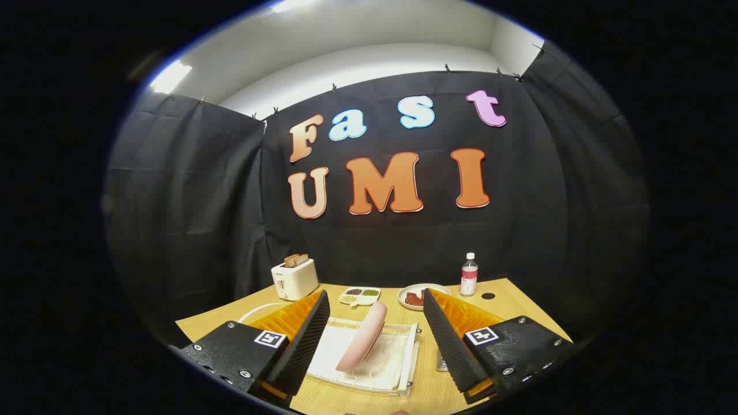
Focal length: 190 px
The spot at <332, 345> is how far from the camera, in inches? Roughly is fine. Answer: 14 in.
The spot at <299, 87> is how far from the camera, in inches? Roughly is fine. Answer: 40 in.
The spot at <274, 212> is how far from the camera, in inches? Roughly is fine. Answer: 40 in.
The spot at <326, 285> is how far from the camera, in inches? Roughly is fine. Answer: 31 in.
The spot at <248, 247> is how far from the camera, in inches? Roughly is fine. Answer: 36 in.
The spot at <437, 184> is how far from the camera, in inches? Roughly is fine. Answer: 31 in.
